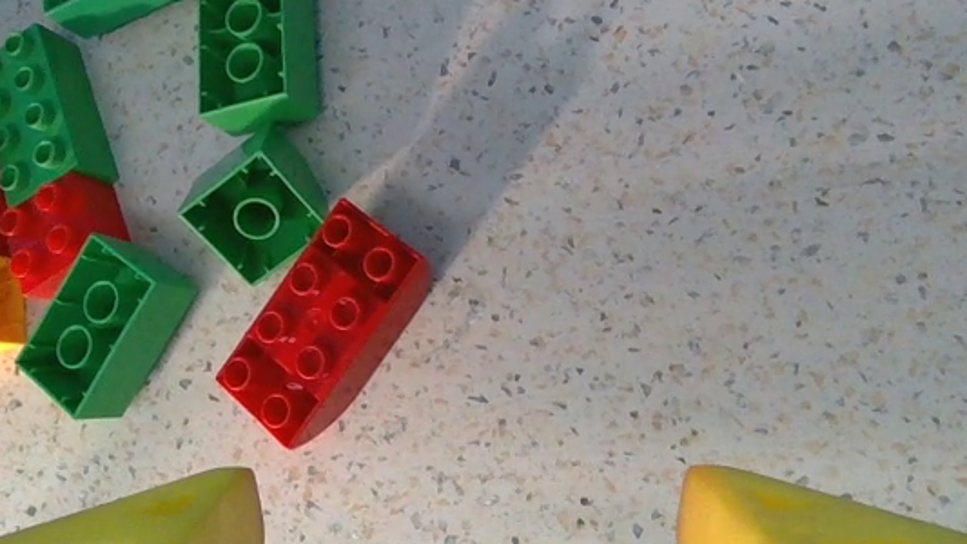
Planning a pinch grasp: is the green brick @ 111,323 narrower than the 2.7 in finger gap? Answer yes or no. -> Yes
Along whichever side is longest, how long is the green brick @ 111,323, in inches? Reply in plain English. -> The span of the green brick @ 111,323 along its longest direction is 2.0 in.
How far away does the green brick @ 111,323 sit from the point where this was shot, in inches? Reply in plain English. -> From the viewpoint of this photo, the green brick @ 111,323 is 8.4 in away.
